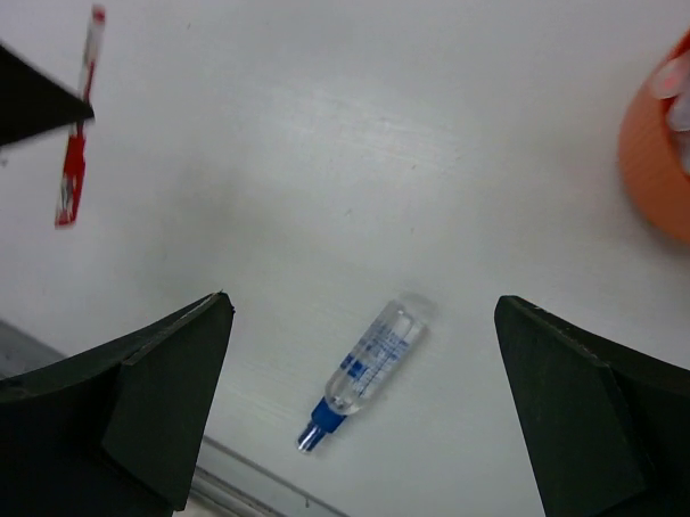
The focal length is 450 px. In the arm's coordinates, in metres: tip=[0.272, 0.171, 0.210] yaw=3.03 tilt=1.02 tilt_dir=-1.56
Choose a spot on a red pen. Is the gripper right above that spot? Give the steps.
Red pen: pixel (74, 166)
Going straight down, the gripper lands at: (416, 309)
Error right in the picture ≈ -0.220 m
Error up in the picture ≈ 0.096 m
Picture right, in the arm's axes = (cos(yaw), sin(yaw)) = (cos(3.03), sin(3.03)) = (-0.994, 0.111)
Picture up, in the arm's axes = (-sin(yaw), cos(yaw)) = (-0.111, -0.994)
Move = error right × picture right + error up × picture up = -0.220 × (-0.994, 0.111) + 0.096 × (-0.111, -0.994) = (0.208, -0.120) m
Goal = tip + move = (0.272, 0.171) + (0.208, -0.120) = (0.480, 0.051) m
Distance to move = √(0.208² + (-0.120)²) = 0.240 m
Lined up (within 0.02 m)? 0.240 ≥ 0.02, so no
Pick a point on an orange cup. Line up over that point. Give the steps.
Orange cup: pixel (662, 189)
Going straight down, the gripper lands at: (416, 309)
Error right in the picture ≈ 0.150 m
Error up in the picture ≈ 0.067 m
Picture right, in the arm's axes = (cos(yaw), sin(yaw)) = (cos(3.03), sin(3.03)) = (-0.994, 0.111)
Picture up, in the arm's axes = (-sin(yaw), cos(yaw)) = (-0.111, -0.994)
Move = error right × picture right + error up × picture up = 0.150 × (-0.994, 0.111) + 0.067 × (-0.111, -0.994) = (-0.157, -0.050) m
Goal = tip + move = (0.272, 0.171) + (-0.157, -0.050) = (0.115, 0.121) m
Distance to move = √((-0.157)² + (-0.050)²) = 0.165 m
Lined up before the move (within 0.02 m)? 0.165 ≥ 0.02, so no
